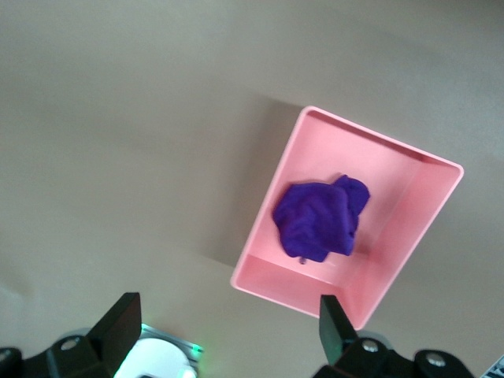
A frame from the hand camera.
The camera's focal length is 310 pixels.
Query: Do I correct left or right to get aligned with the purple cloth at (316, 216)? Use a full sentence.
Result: The lateral correction needed for the purple cloth is to the right.
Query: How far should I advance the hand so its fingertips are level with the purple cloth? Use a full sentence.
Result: Ignoring sideways offset, the purple cloth is ahead of the fingertips along the tool axis by 36.3 centimetres.
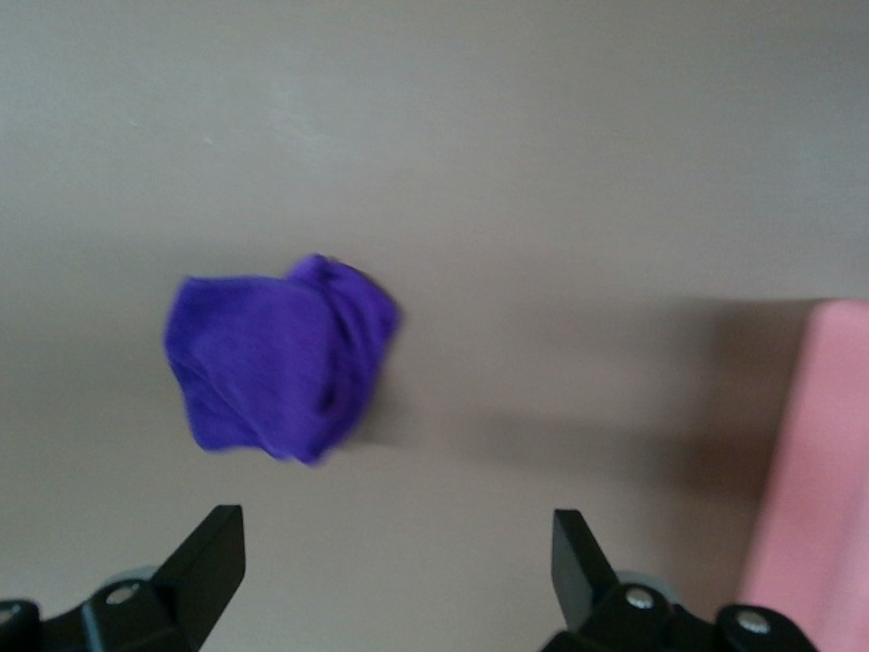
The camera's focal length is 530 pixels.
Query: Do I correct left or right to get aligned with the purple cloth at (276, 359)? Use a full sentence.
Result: The lateral correction needed for the purple cloth is to the left.
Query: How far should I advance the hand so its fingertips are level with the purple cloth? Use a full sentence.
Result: Ignoring sideways offset, the purple cloth is ahead of the fingertips along the tool axis by 16.0 centimetres.
